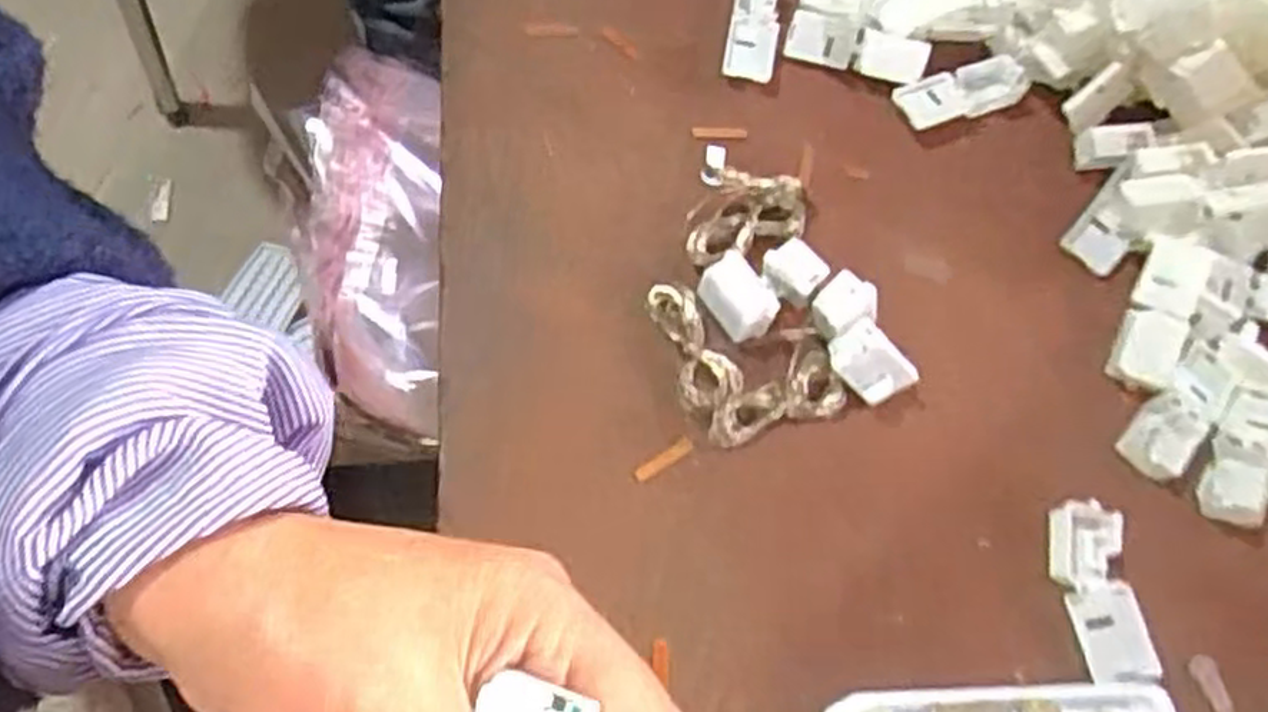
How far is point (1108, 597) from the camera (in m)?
0.310
